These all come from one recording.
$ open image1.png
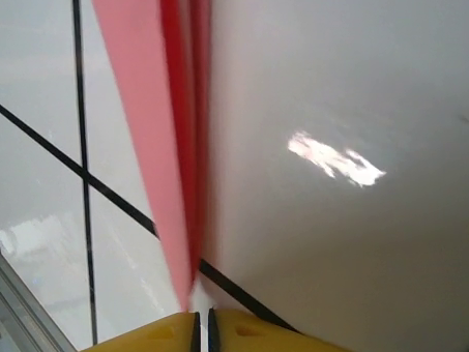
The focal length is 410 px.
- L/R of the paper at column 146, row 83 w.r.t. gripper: Left
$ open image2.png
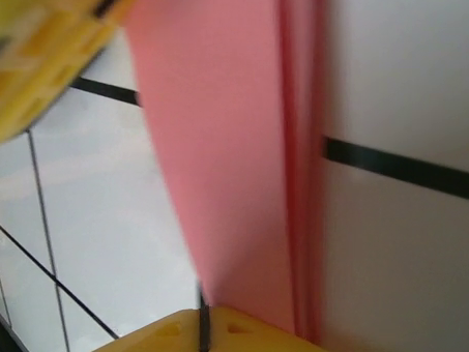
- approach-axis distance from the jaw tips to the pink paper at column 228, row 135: 1 centimeter
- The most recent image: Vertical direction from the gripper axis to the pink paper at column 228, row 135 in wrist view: Up
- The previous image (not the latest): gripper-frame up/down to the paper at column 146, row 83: Up by 5 centimeters
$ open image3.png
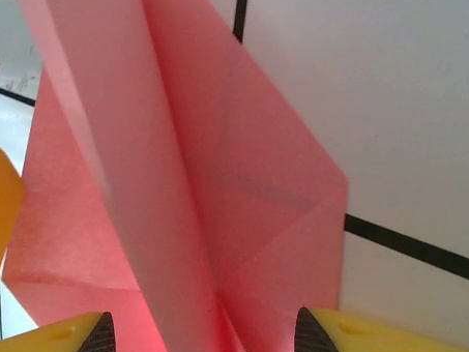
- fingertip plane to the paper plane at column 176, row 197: 3 centimeters
